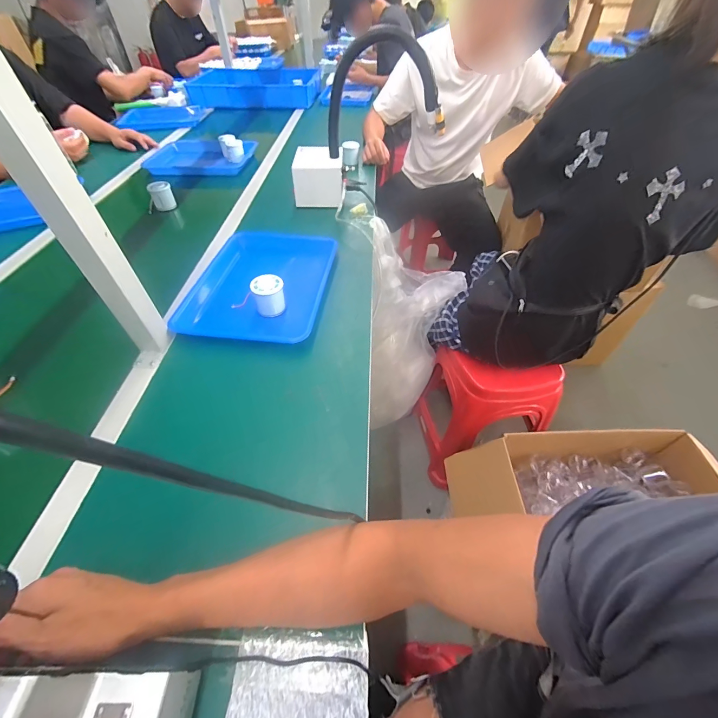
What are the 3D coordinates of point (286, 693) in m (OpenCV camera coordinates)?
(-0.065, 0.299, 0.303)

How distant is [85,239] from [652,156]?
830mm

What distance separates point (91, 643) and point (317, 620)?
0.182 metres

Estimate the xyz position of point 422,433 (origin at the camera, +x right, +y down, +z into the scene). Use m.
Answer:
(0.231, 0.270, 1.230)

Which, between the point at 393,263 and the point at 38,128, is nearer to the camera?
the point at 38,128

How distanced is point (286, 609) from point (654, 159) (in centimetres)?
80.5

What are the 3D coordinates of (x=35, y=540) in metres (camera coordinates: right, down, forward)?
(-0.375, 0.211, 0.393)

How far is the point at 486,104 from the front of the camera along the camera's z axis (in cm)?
122.0

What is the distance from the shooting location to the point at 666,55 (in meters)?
0.498

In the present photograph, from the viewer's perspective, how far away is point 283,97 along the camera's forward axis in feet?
5.211

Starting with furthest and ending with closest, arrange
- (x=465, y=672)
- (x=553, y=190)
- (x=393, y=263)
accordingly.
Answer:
(x=393, y=263)
(x=553, y=190)
(x=465, y=672)

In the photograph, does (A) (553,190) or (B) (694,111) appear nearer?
(B) (694,111)

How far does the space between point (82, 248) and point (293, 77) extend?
1881 millimetres

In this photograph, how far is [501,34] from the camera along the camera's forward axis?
114.7 cm

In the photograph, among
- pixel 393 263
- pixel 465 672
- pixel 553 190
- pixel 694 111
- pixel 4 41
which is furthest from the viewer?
pixel 4 41

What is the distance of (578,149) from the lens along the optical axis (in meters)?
0.598

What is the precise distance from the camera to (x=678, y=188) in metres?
0.553

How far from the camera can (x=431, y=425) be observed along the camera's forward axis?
112.0cm

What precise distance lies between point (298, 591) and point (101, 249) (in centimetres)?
46.2

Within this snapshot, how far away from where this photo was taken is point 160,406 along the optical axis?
0.464 m

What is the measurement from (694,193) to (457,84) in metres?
0.950

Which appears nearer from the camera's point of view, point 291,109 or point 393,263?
point 393,263

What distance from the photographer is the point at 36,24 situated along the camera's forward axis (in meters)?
1.388
